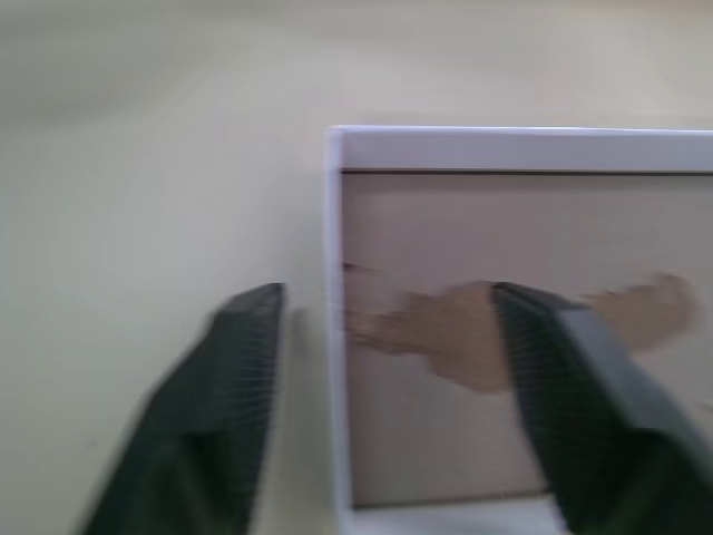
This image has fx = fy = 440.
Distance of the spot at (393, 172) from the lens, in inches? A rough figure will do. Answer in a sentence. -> The camera is separated from the spot at (393, 172) by 5 in.
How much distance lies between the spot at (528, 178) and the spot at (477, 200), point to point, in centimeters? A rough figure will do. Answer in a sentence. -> Measured point to point, the spot at (528, 178) and the spot at (477, 200) are 2 cm apart.
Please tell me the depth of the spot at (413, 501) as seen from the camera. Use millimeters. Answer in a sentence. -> The spot at (413, 501) has a depth from the camera of 96 mm.
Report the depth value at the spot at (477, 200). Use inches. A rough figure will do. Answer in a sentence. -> Relative to the camera, the spot at (477, 200) sits at a depth of 5 in.
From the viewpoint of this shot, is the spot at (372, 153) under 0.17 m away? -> yes
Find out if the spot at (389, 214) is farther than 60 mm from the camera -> yes
